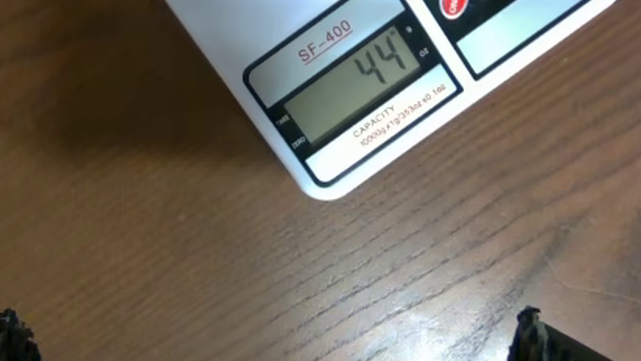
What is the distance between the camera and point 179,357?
0.21 metres

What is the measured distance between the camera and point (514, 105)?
21.9 centimetres

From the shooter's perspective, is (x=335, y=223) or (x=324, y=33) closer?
(x=324, y=33)

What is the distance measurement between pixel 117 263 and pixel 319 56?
0.398ft

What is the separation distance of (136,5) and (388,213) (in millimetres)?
138

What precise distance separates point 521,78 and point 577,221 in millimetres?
65

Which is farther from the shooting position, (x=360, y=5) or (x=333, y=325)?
(x=333, y=325)

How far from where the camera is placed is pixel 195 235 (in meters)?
0.21

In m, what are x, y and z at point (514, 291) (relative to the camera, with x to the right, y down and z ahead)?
(0.082, 0.047, 0.224)

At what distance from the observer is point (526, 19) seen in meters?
0.20

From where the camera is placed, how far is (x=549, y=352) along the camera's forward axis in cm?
9.1

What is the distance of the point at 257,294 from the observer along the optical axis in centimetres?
21.6

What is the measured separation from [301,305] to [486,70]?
0.12 meters

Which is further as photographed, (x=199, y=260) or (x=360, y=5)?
(x=199, y=260)

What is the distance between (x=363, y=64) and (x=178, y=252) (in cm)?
10.9

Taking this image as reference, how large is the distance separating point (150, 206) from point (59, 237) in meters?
0.04

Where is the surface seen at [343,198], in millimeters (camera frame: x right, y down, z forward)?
(9, 8, 216)

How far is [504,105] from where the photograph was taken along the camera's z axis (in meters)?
0.22

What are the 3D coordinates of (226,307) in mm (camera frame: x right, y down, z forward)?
(-41, 54, 215)

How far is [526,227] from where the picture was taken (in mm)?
223

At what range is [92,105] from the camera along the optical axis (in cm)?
20.6
